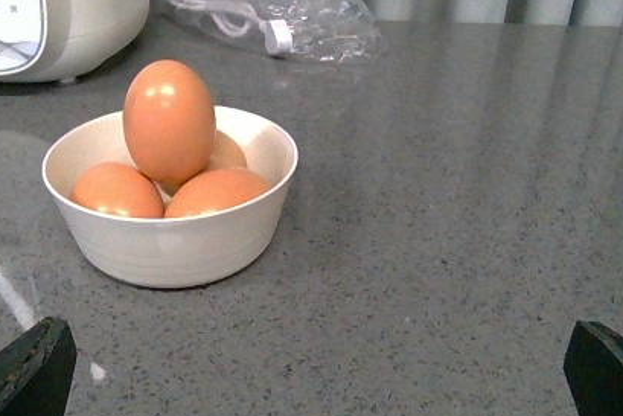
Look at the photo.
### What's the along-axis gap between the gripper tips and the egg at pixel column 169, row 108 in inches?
That'd be 6.8 inches.

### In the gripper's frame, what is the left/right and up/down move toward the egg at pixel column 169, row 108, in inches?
The sideways and vertical offset from the gripper's axis to the egg at pixel column 169, row 108 is 1.9 inches to the left and 1.1 inches down.

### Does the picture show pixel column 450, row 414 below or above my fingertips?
In the picture, pixel column 450, row 414 is below the fingertips.

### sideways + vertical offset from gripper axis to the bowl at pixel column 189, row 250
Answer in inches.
Go 1.5 inches to the left and 2.9 inches down.

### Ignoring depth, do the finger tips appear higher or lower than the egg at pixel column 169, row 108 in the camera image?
In the camera image, the finger tips appear lower than the egg at pixel column 169, row 108.

